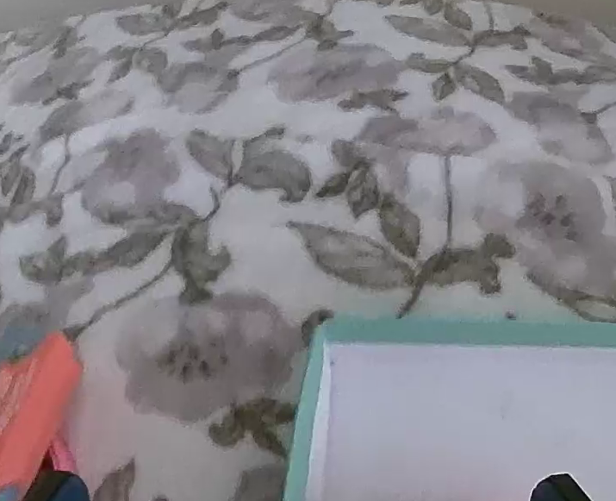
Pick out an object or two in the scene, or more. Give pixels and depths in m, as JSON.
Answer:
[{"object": "bed cover", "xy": [382, 161], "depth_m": 0.250}]

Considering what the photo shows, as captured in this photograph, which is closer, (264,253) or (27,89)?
(264,253)

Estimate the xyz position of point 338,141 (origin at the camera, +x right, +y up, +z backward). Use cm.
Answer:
(1.5, 5.4, -25.8)

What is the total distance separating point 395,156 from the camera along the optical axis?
25.1 centimetres

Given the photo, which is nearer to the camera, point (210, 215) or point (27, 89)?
point (210, 215)

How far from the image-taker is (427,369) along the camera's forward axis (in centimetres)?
19.5

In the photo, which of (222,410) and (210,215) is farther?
(210,215)

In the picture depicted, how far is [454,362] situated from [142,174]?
18.3cm

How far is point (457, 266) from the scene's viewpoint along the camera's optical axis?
0.732ft

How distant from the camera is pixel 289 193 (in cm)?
25.5

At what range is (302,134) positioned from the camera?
281 millimetres

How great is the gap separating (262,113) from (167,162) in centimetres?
6.2

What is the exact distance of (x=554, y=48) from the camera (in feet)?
1.03

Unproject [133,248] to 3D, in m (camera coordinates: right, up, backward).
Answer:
(-0.084, 0.002, -0.248)

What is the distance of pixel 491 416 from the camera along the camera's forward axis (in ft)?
0.60

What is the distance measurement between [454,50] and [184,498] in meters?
0.30

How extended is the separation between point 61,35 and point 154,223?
267 mm

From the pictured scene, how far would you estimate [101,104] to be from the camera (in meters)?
0.33
